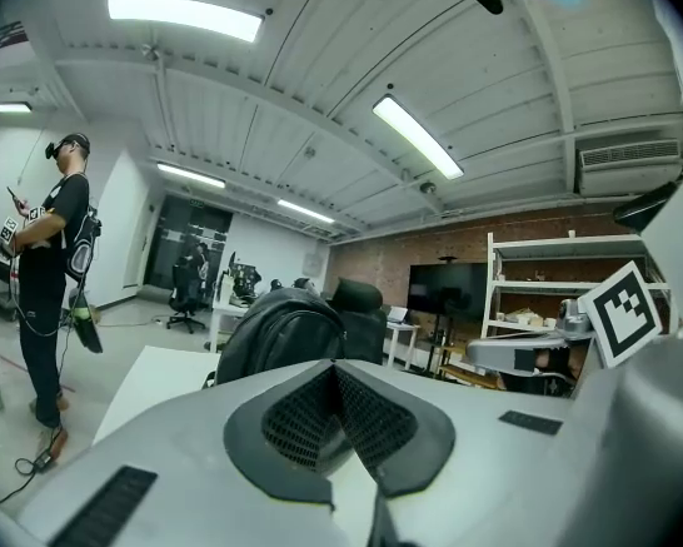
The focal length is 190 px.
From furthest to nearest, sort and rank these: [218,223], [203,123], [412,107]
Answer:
1. [218,223]
2. [203,123]
3. [412,107]

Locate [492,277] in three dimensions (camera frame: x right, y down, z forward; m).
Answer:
(1.659, 0.049, 1.804)

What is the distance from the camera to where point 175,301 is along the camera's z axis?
2.29 metres

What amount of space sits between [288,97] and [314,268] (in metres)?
4.05

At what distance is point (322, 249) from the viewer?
5.27 m

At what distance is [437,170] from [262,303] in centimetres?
277.7

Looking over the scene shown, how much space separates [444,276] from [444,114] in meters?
2.03

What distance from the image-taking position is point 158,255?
3353 millimetres

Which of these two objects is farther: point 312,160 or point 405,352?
point 405,352

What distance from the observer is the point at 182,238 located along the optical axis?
361.3 centimetres

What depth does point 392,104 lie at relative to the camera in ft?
3.74

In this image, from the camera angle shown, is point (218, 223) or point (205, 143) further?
point (218, 223)

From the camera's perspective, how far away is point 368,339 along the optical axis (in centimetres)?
107.3

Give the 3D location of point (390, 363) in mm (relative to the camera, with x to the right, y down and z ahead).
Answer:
(736, 1328, 2630)

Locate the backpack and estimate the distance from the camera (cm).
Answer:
(282, 337), 26.4 cm

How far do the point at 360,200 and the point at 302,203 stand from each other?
1204mm

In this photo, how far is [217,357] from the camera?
573 mm

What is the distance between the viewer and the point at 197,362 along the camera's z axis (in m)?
0.49
